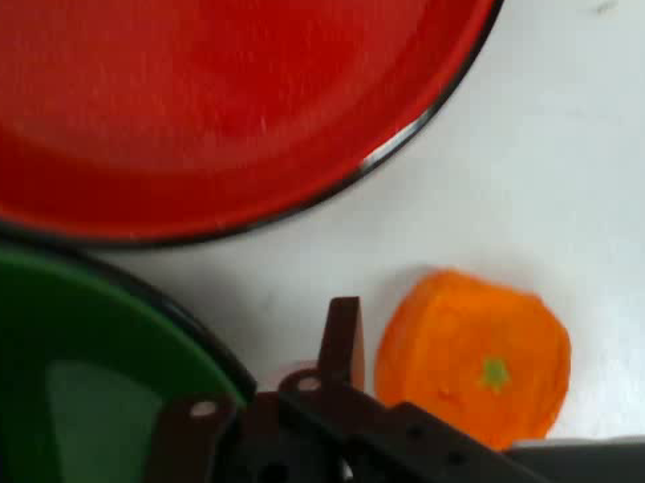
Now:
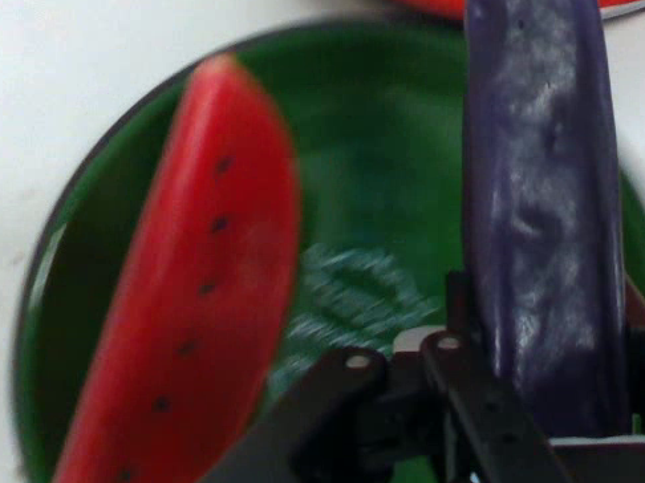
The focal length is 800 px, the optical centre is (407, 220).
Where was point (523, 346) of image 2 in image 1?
out of view
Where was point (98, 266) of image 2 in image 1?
out of view
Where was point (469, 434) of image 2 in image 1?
on the gripper
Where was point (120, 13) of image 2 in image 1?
out of view
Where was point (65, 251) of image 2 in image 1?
out of view
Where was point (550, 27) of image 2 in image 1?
out of view
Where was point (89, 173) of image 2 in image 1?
out of view
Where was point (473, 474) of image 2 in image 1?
on the gripper
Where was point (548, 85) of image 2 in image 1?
out of view
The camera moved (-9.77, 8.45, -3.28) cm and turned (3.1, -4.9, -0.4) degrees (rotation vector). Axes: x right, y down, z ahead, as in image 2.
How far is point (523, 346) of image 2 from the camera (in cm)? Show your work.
Match in image 1: out of view, so can't triangulate
Depth by eye ≈ 15.7 cm
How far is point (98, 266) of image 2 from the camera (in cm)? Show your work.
Match in image 1: out of view, so can't triangulate
Depth by eye ≈ 28.7 cm
